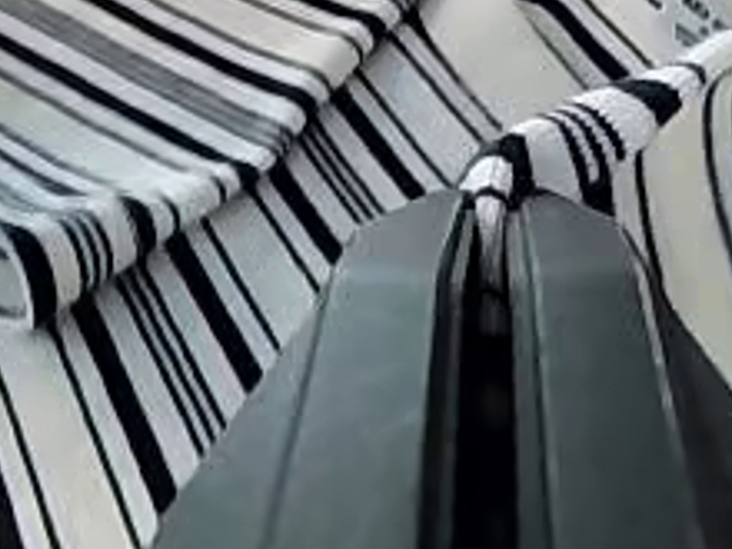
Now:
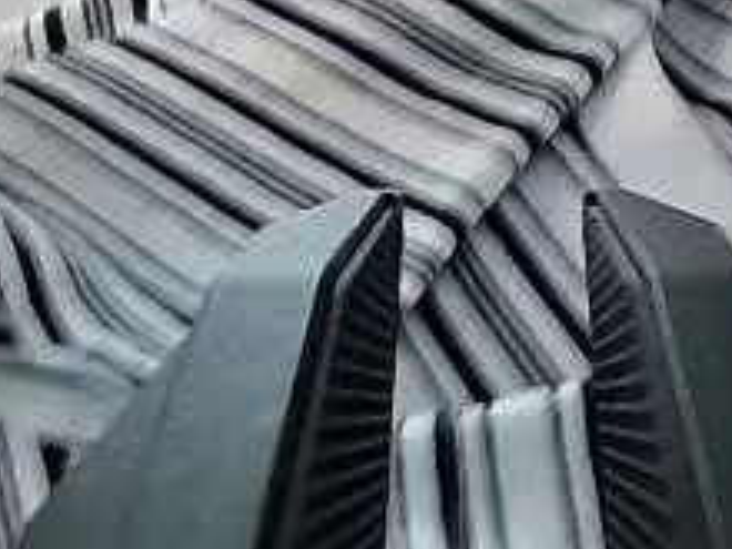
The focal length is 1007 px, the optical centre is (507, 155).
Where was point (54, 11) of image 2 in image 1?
out of view
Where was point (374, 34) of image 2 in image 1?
out of view
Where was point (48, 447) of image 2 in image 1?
out of view
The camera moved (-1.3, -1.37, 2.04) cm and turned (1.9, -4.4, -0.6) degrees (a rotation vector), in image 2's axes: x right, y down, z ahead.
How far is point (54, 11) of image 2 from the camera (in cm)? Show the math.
Match in image 1: out of view, so can't triangulate
Depth by eye ≈ 20.1 cm
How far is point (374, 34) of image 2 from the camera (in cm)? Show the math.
Match in image 1: out of view, so can't triangulate
Depth by eye ≈ 18.0 cm
